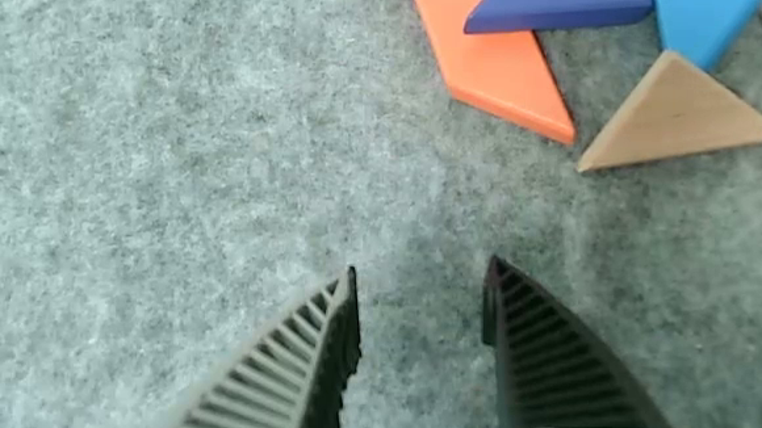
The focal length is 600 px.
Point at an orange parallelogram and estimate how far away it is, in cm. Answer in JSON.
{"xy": [494, 72], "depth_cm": 14.3}
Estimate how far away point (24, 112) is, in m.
0.159
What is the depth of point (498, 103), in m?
0.142
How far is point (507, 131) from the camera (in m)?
0.144
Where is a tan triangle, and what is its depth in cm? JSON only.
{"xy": [678, 112], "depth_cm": 13.1}
